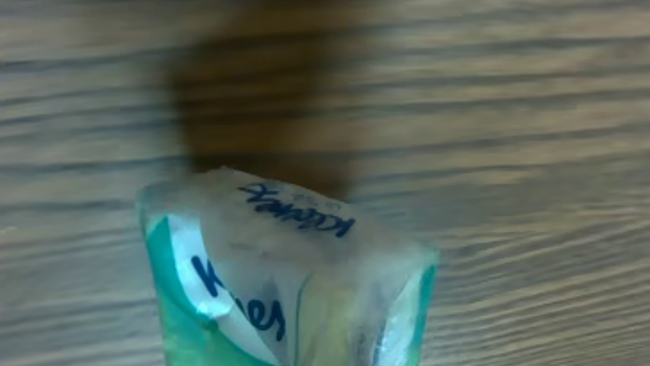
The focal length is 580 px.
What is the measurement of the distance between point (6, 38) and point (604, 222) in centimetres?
14.2

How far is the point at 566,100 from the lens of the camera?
0.129m

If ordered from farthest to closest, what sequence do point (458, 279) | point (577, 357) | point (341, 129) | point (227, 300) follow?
point (577, 357), point (458, 279), point (341, 129), point (227, 300)

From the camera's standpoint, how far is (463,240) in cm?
14.5

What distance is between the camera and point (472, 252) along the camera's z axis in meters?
0.147

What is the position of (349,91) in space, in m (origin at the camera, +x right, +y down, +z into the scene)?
(0.005, -0.019, 0.122)

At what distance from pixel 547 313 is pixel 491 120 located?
0.214ft

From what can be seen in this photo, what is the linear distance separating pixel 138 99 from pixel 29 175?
30 mm

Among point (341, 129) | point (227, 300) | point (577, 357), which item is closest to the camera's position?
point (227, 300)

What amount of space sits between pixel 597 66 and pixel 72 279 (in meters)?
0.130

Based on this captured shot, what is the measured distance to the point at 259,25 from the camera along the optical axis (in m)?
0.114

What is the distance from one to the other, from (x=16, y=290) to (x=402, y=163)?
0.095 metres

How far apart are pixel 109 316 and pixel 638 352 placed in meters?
0.155

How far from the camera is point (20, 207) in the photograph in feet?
0.417

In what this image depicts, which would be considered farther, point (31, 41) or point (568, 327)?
point (568, 327)

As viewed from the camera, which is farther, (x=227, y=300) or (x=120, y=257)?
(x=120, y=257)

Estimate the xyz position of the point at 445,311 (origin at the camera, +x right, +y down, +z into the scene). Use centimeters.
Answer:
(3.3, 3.5, 15.6)

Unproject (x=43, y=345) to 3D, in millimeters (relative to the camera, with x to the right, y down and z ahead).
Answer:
(-71, 41, 147)

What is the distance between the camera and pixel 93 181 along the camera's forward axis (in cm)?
12.6

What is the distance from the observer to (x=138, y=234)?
134mm

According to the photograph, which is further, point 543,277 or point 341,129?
point 543,277

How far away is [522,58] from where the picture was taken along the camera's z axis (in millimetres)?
123

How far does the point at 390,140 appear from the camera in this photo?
12.9 centimetres
